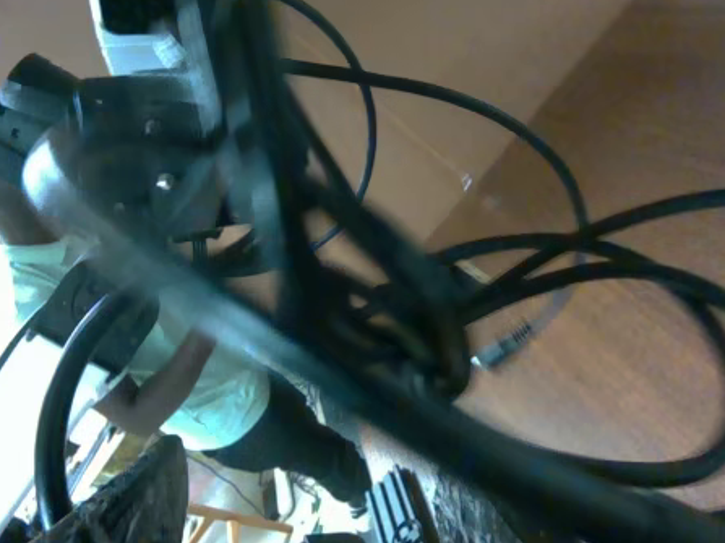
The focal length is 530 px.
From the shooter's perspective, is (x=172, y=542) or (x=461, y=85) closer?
(x=172, y=542)

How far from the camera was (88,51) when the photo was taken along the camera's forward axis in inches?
27.46

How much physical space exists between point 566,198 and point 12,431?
0.650 m

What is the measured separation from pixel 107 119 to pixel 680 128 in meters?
0.624

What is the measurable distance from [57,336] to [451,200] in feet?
2.362

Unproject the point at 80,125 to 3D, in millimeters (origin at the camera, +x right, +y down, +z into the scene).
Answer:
(-115, -59, 203)

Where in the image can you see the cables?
[644, 274]

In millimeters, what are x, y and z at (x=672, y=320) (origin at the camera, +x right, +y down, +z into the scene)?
(278, 44, 500)

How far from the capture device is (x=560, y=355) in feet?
1.891

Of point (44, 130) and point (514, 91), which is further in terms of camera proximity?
point (514, 91)

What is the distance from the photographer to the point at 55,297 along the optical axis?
27.1 centimetres

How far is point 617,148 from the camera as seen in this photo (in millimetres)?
681

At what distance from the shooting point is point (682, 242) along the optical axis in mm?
538

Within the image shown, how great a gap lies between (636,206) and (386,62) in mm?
407

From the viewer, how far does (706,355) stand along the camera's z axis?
0.462 m

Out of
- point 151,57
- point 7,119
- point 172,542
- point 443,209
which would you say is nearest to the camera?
point 172,542

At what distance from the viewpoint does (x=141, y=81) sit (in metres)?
0.202

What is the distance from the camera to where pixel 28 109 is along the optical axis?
0.833ft
